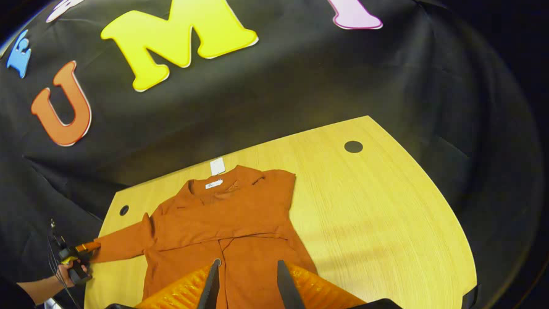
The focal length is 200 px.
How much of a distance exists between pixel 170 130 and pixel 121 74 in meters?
0.268

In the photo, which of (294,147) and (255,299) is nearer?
(255,299)

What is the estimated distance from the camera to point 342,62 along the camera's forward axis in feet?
1.727

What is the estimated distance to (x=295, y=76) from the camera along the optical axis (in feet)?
1.770

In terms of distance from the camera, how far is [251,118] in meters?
0.608

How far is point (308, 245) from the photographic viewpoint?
0.374 m

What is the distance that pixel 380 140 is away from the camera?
22.86 inches

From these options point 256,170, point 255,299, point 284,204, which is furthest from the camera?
point 256,170

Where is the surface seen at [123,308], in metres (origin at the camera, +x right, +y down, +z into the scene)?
(-0.067, 0.078, 0.043)

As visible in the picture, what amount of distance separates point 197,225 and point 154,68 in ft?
1.665

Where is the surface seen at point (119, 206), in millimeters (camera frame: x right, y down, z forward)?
(-643, 227, 617)

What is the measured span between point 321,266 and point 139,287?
1.588 feet

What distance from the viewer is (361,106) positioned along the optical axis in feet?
2.105

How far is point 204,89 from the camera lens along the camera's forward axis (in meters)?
0.509

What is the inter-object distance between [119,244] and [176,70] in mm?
672

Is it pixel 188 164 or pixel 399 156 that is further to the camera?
pixel 188 164

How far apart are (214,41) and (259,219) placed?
20.74 inches

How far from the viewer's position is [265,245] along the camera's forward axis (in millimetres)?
390

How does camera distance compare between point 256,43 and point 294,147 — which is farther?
point 294,147

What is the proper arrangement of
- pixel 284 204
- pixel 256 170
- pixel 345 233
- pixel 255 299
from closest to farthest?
pixel 255 299 → pixel 345 233 → pixel 284 204 → pixel 256 170

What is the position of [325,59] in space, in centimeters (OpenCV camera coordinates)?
(15.8, -32.3, 51.4)

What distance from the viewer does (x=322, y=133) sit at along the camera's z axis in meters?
0.669

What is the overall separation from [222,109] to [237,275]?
500 millimetres
